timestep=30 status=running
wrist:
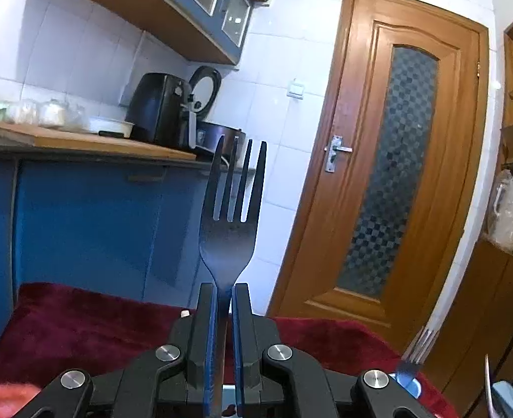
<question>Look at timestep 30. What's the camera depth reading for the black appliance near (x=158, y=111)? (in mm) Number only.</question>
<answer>1038</answer>
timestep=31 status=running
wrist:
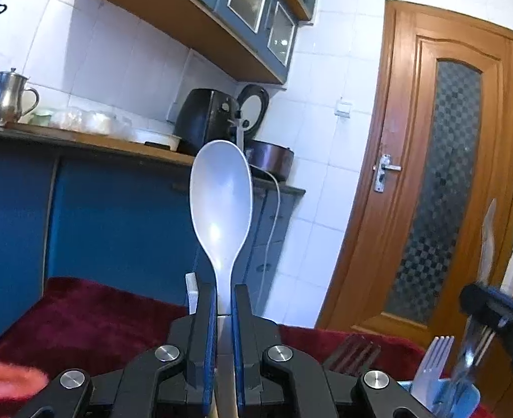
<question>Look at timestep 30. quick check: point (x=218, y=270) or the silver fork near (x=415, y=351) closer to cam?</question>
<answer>point (x=218, y=270)</answer>
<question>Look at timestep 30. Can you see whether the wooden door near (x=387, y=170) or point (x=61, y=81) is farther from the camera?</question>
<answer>wooden door near (x=387, y=170)</answer>
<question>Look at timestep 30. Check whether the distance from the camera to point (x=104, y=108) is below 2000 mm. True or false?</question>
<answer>true</answer>
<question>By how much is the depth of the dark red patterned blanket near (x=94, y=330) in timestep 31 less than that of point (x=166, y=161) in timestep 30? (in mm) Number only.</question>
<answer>508</answer>
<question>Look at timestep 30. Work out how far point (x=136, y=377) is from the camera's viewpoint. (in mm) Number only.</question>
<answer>64</answer>
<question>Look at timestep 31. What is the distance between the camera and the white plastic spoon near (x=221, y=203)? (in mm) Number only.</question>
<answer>136</answer>
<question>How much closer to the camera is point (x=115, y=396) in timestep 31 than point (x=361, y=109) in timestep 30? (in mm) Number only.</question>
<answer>1327</answer>
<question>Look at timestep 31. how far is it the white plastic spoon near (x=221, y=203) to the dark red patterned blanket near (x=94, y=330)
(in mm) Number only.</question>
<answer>254</answer>
